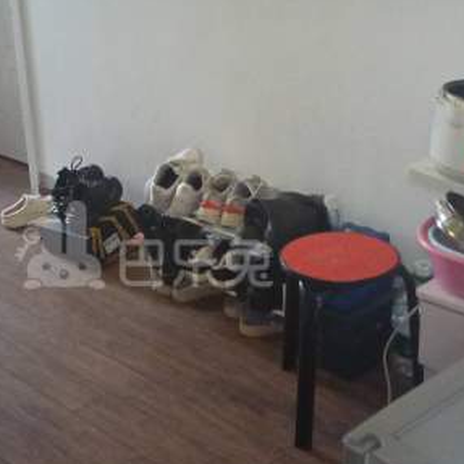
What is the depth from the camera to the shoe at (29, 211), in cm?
387.8
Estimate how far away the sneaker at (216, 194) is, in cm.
312.9
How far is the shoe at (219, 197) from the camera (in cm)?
312.9
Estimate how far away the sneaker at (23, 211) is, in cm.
387.8
